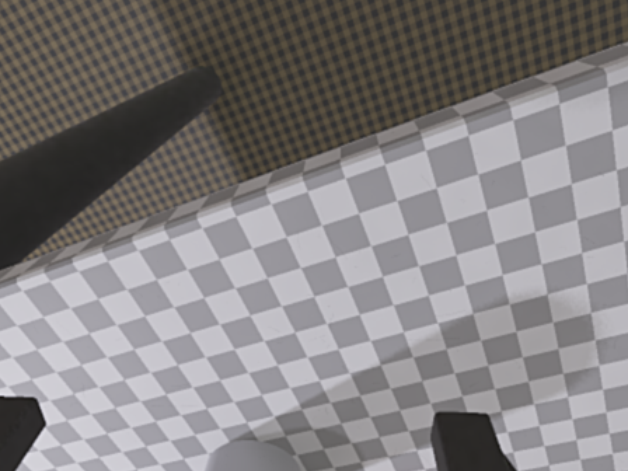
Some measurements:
1. The point at [583, 253] vs the point at [202, 353]: is the first one farther from the camera? Write 1 for yes and 0 for no.
0
2. The point at [234, 363] vs the point at [166, 24]: is the first one farther from the camera? Write 1 for yes and 0 for no.
0
3. The point at [306, 240] vs the point at [254, 358]: is the first one farther from the camera? Write 1 for yes and 0 for no.
0
4. Please report the distance between the lens and the point at [351, 306]. Give it in metres. No need to be exact.
In camera coordinates, the point at [351, 306] has a depth of 0.25 meters.
5. If you stretched a string from the point at [202, 353] straight to the point at [351, 306], how long would it be, in metres? No need to be exact.
Between the point at [202, 353] and the point at [351, 306], the distance is 0.09 meters.
